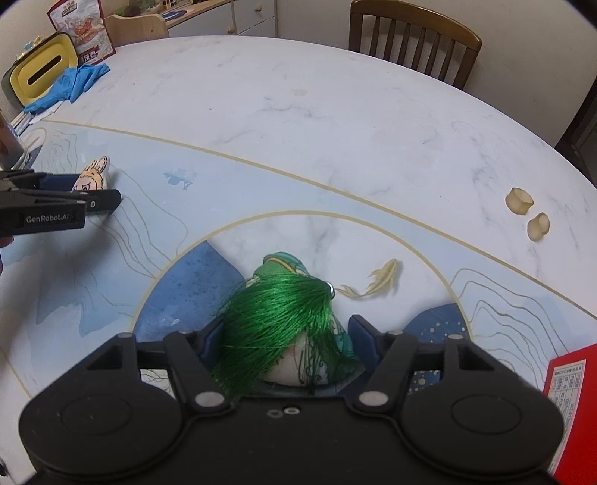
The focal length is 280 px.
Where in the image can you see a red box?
[574,395]

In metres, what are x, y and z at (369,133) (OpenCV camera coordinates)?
(0.077, -0.124, 0.257)

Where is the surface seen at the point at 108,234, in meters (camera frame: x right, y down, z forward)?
(-0.164, -0.018, 0.207)

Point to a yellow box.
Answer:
(41,75)

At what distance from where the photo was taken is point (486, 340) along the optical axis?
16.3 centimetres

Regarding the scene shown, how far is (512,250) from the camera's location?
0.643 feet

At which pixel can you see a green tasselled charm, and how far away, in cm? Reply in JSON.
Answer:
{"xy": [284, 327], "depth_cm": 11.2}

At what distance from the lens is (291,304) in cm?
11.5

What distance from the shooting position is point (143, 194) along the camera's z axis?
0.738 feet

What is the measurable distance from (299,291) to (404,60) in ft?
3.447

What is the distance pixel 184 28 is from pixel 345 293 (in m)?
0.747

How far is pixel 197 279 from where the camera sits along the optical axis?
0.616 ft

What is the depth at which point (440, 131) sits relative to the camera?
0.264 m

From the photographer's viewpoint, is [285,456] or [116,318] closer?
[285,456]

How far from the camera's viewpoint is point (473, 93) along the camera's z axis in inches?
30.55

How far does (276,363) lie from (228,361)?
0.068 feet

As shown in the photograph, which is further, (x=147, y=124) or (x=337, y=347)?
(x=147, y=124)

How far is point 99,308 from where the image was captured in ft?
0.578

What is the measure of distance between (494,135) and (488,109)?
0.074 m

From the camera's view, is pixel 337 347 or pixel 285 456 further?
pixel 337 347
